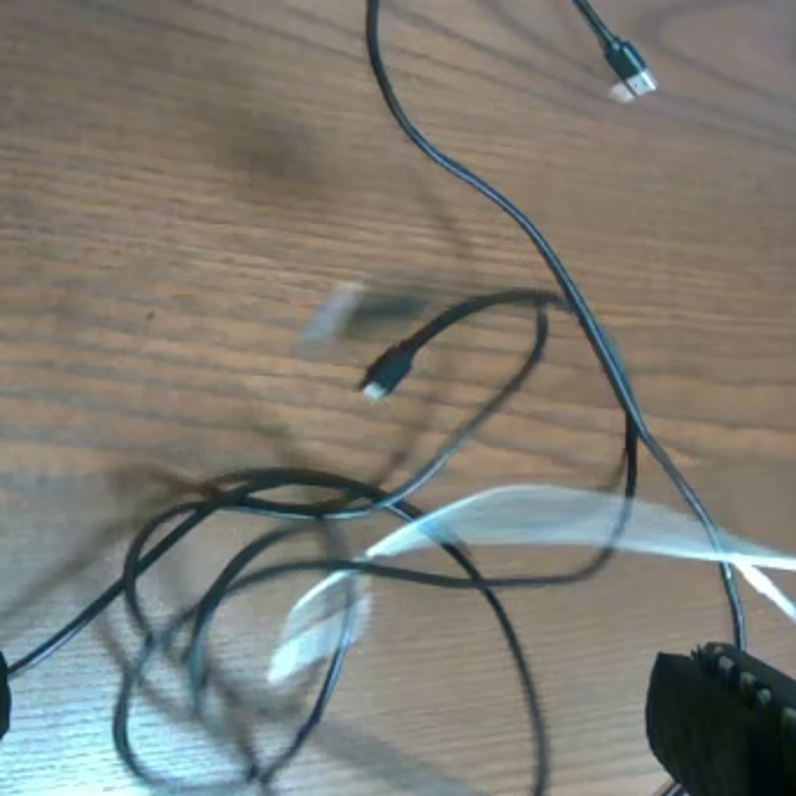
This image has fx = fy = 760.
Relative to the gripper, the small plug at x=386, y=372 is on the right.
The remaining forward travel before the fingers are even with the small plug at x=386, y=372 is 10 in.
